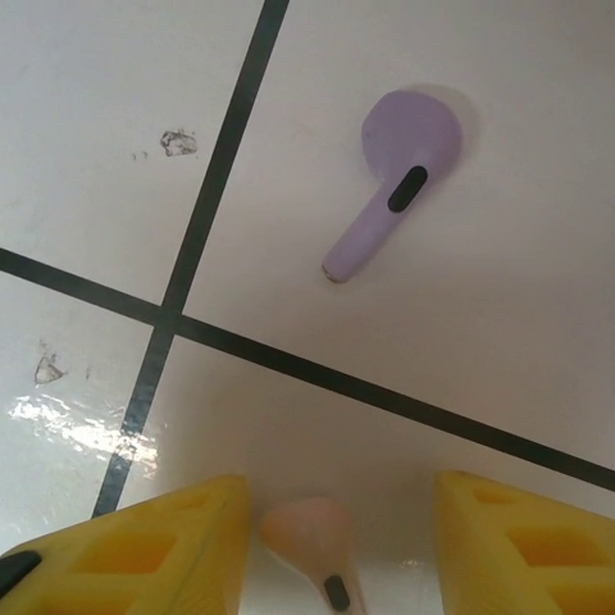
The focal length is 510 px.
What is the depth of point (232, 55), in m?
0.09
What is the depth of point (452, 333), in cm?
9.3
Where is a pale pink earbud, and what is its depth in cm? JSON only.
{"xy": [308, 532], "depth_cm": 8.9}
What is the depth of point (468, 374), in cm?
9.4
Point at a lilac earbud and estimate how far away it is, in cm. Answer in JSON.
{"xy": [410, 135], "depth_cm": 8.1}
